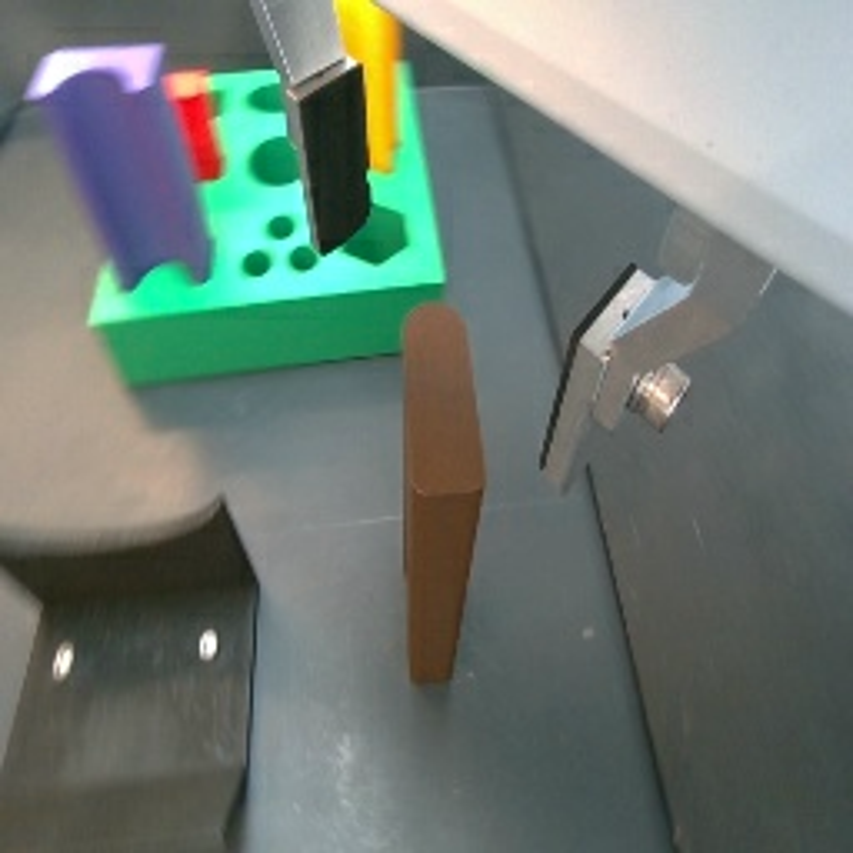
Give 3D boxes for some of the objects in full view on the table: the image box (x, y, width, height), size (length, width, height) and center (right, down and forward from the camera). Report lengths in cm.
- brown block: [403, 303, 83, 380]; [6.2, 2.5, 15.2]; [0.3, 3.7, 23.8] cm

